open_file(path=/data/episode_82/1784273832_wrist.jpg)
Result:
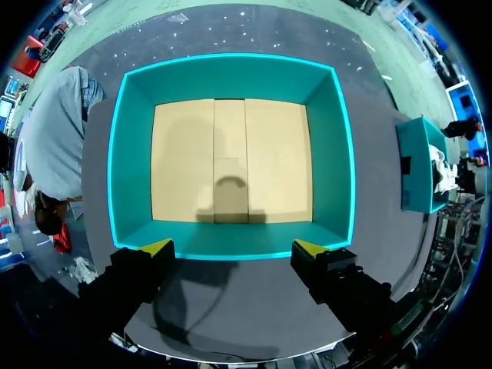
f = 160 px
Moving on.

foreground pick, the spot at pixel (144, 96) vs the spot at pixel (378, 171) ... spot at pixel (144, 96)
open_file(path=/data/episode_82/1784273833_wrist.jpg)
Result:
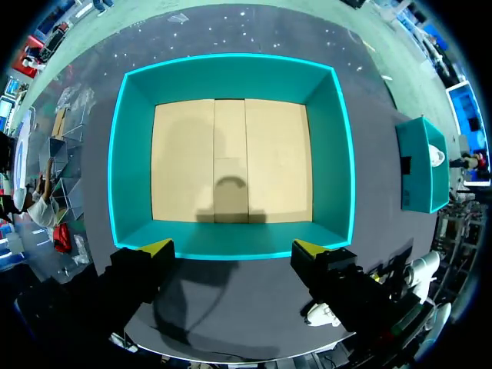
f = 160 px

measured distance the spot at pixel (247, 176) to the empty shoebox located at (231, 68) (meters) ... 0.207
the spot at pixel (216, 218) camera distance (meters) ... 0.324
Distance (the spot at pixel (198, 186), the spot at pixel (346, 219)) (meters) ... 0.277
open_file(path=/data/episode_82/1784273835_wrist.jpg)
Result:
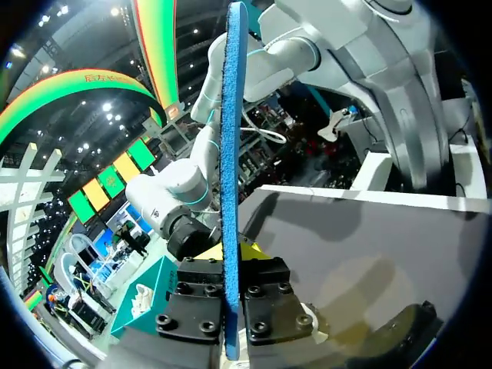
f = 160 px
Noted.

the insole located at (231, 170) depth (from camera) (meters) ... 0.063
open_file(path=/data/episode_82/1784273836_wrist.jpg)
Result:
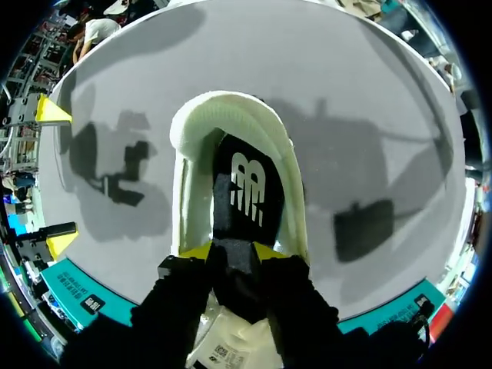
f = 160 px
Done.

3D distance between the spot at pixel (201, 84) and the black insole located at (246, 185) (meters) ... 0.136
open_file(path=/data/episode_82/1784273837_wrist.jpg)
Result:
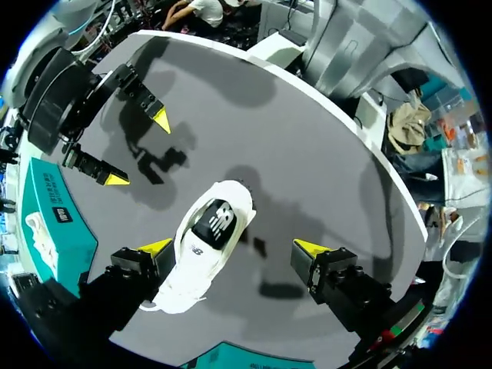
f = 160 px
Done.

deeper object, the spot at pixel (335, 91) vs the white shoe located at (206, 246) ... spot at pixel (335, 91)
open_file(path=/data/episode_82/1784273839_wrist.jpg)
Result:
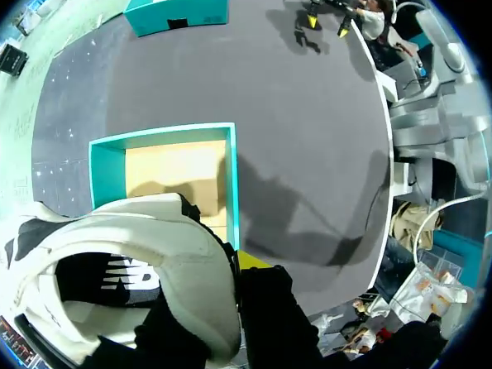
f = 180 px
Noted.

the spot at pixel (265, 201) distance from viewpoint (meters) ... 0.446
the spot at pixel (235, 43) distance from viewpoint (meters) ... 0.393
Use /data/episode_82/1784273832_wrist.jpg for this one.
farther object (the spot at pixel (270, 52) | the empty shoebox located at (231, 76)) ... spot at pixel (270, 52)
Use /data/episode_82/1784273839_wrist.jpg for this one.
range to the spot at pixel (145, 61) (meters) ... 0.358
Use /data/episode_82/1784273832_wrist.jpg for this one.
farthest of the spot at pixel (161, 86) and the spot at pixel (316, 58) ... spot at pixel (316, 58)
